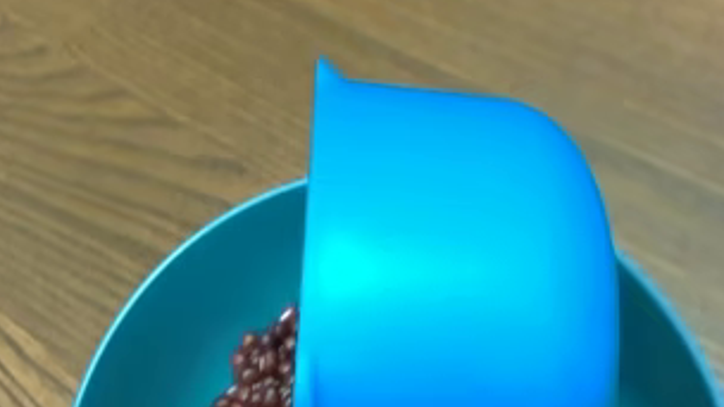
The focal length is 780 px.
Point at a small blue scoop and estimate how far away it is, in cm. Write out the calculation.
Pixel: (458, 253)
Opposite edges: (304, 311), (616, 329)
Size in pixels = √((616 − 304)² + (329 − 311)²) = 313 px
True size ≈ 4.2 cm
Distance = focal length × true size ÷ size in pixels = 780 × 4.2 ÷ 313 = 10.5 cm
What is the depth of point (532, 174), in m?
0.110
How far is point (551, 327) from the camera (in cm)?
9.9
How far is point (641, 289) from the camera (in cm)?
19.4
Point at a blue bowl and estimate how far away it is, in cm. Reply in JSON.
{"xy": [215, 293], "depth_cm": 24.4}
